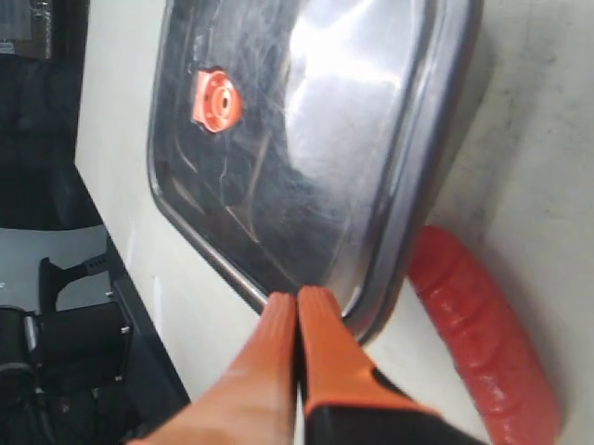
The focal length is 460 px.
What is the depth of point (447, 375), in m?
0.205
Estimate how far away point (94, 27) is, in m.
0.754
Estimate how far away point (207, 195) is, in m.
0.235
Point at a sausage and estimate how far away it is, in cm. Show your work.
Position in the image: (484, 334)
Edge pixels: (451, 354), (518, 320)
Size in pixels = sqrt((518 - 451)^2 + (354 - 320)^2) = 75 px
Physical size ≈ 2.7 cm
Depth = focal length * physical size / size in pixels = 460 * 2.7 / 75 = 16.6 cm
